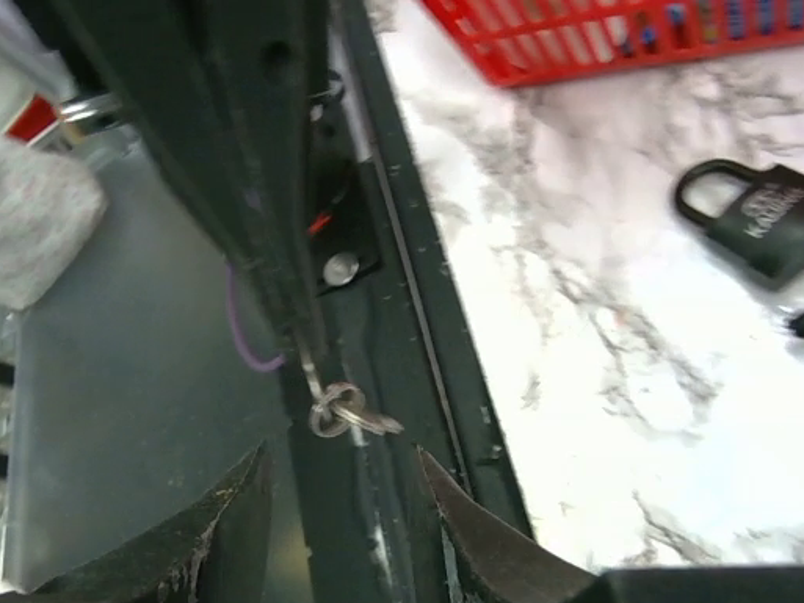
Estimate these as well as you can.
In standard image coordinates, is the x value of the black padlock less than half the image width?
no
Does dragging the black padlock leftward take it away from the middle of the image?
no
